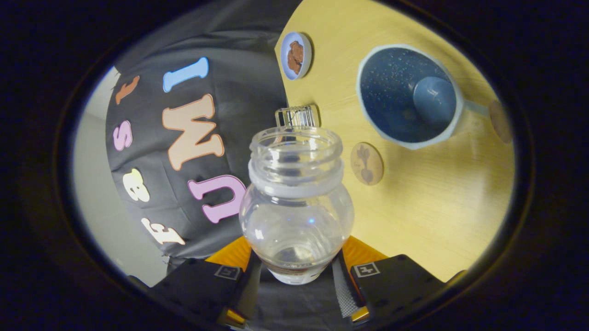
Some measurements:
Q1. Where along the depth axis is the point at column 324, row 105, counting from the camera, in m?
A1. 0.340

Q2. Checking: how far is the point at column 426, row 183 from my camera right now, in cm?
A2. 14.6

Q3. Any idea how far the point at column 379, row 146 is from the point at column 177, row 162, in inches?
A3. 31.9

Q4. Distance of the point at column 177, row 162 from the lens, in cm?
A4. 56.8

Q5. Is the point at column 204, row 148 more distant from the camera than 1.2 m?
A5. No

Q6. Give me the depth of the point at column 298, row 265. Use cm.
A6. 7.5

